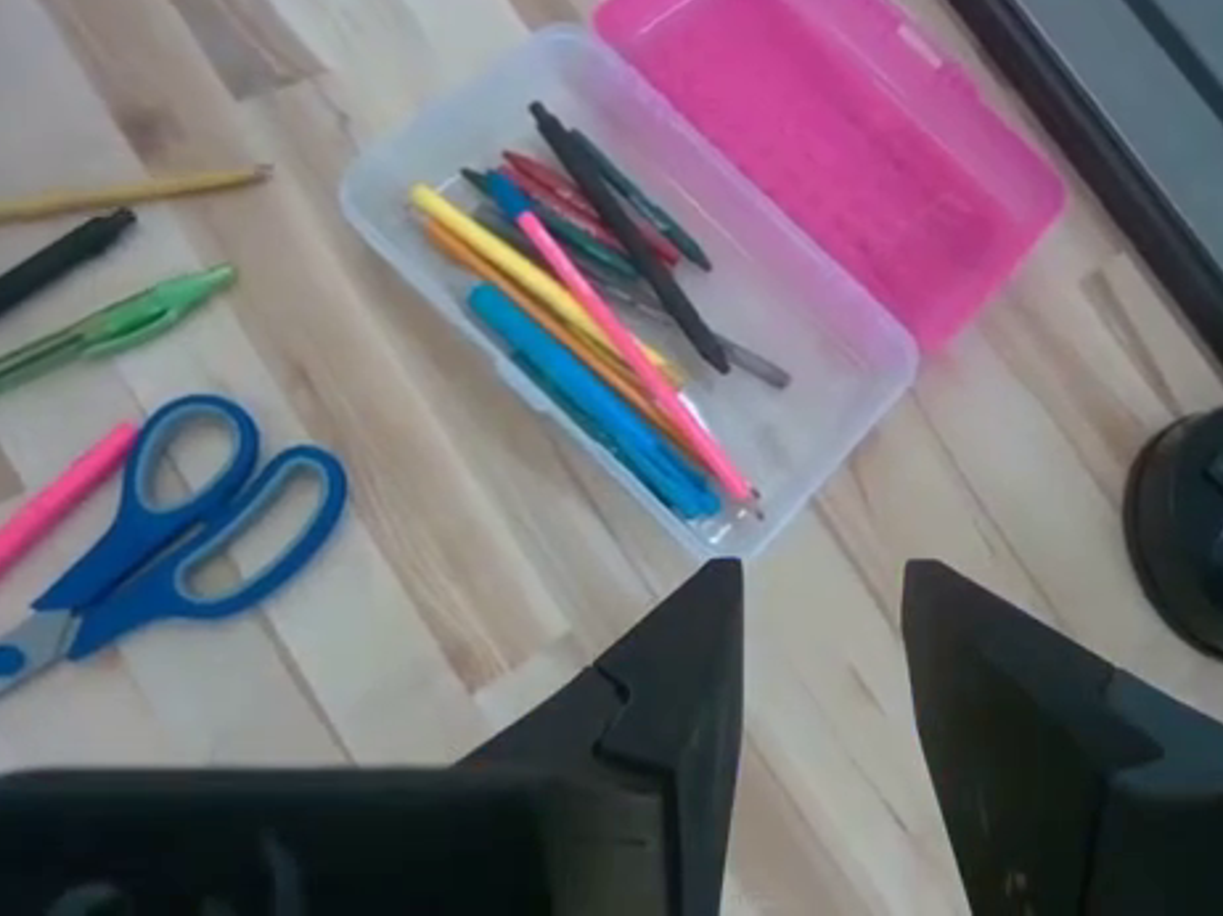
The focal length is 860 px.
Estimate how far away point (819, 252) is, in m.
0.365
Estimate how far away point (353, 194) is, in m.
0.356
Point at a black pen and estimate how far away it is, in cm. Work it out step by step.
Location: (578, 162)
Edges: (537, 104), (727, 372)
Size in pixels = sqrt((727 - 537)^2 + (372 - 104)^2) = 329 px
True size ≈ 14.3 cm
Depth = focal length * true size / size in pixels = 860 * 14.3 / 329 = 37.4 cm
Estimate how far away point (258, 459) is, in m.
0.320
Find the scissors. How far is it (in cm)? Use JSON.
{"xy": [120, 589], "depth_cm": 29.2}
